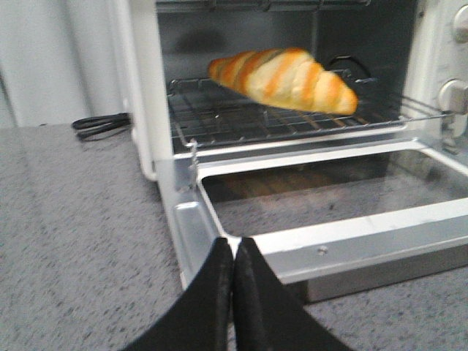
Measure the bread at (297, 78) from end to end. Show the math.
Physical size ≈ 14.7 cm
Edge pixels: (208, 67), (346, 85)
Size in the image = sqrt((346 - 208)^2 + (85 - 67)^2) = 139 px
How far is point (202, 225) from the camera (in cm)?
24.0
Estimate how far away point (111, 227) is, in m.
0.31
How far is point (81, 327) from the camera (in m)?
0.22
